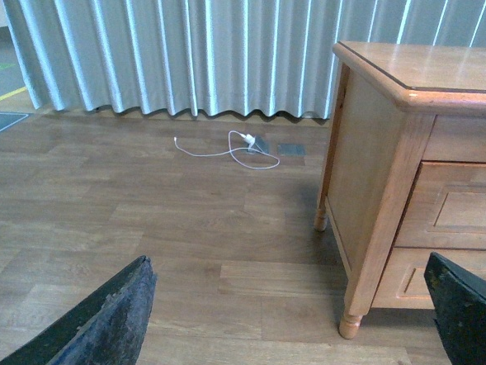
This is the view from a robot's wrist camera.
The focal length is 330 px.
How far laterally do the gripper fingers have to travel to be aligned with the wooden drawer at column 464, row 139 in centimeters? Roughly is fine. Leave out the unit. Count right as positive.
=> +26
What's the distance to the wooden drawer at column 464, row 139 from the camera position in centimeters? Roughly is fine. Leave out the unit.
=> 41
